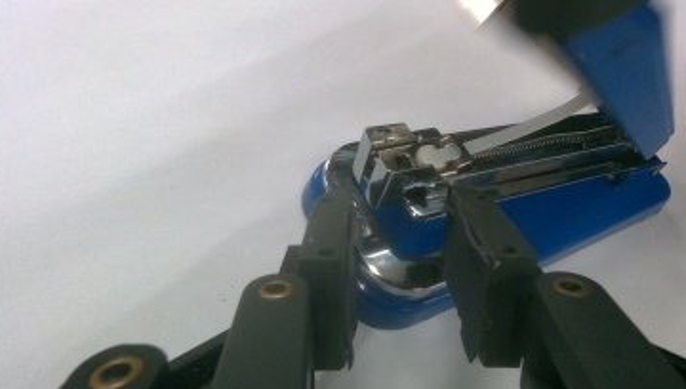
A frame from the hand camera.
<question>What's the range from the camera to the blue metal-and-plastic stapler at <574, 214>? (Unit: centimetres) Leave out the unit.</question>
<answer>12.7</answer>
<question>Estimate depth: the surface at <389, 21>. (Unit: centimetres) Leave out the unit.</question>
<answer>22.0</answer>
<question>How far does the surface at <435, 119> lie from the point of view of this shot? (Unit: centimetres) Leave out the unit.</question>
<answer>17.5</answer>
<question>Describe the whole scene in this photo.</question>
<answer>A blue stapler with shiny metal parts lies opened up on a plain white surface, showing its spring and inner track. Two dark gripper fingers reach in from the bottom of the view, close to the stapler's front end.</answer>
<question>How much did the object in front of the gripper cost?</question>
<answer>The photo can't tell us its price.</answer>
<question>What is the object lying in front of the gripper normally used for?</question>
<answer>It is normally used to fasten sheets of paper together with staples.</answer>
